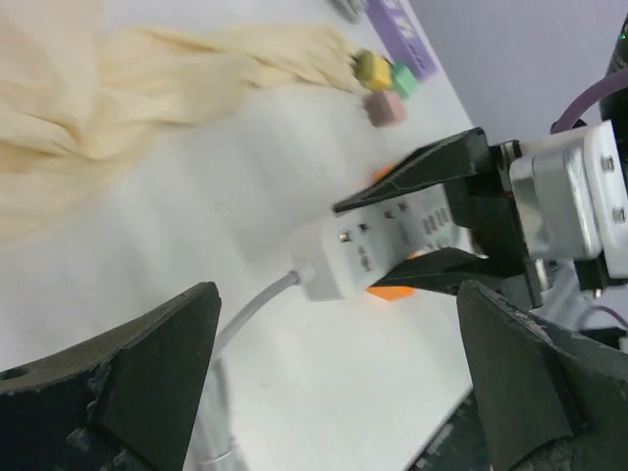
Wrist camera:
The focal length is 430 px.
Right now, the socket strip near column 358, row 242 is 11.8 cm from the gripper tips.
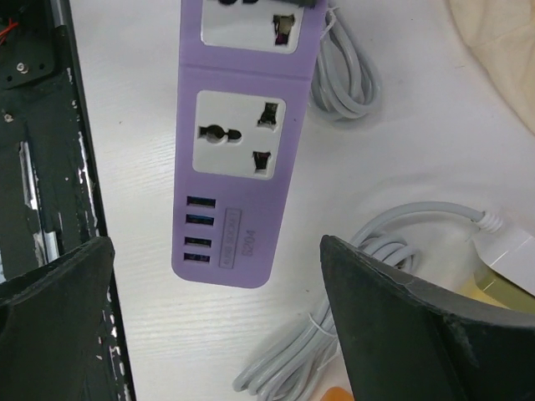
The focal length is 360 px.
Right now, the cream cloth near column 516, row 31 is 26.5 cm from the gripper tips.
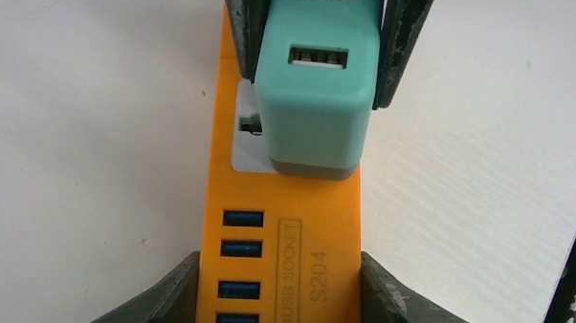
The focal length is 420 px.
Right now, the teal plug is 7.9 cm from the gripper tips.
